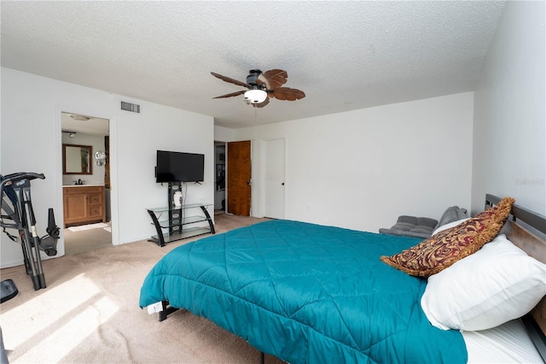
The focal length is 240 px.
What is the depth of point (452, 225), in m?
1.820
